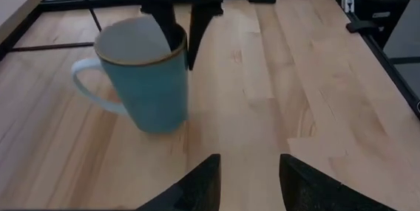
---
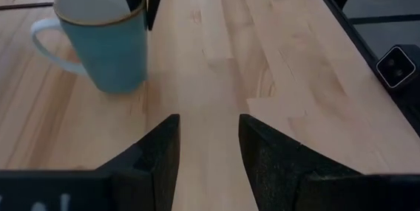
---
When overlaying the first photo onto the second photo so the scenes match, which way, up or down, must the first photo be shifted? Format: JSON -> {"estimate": "up"}
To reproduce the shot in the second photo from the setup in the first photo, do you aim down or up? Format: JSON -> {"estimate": "down"}
